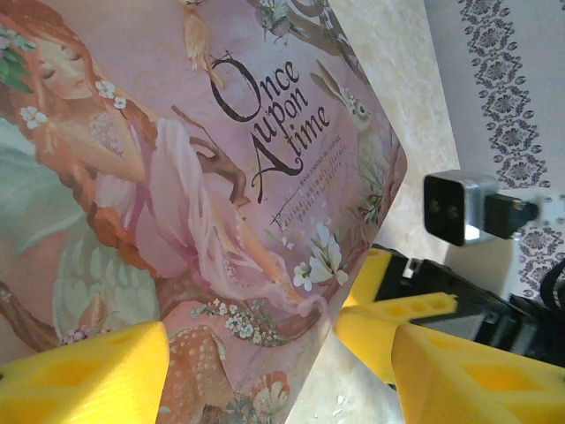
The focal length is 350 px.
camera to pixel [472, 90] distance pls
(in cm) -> Close to 62.5 cm.
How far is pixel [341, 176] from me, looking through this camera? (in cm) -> Pixel [341, 176] sits about 18.5 cm away.
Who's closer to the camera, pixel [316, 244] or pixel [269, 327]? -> The nearer one is pixel [269, 327].
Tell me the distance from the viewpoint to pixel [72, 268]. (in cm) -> I'd estimate 9.1 cm.
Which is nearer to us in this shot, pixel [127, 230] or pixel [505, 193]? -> It looks like pixel [127, 230] is nearer.
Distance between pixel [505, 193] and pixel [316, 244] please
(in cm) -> About 12.1 cm apart.
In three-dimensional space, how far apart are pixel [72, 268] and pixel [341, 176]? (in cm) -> ~13.3 cm
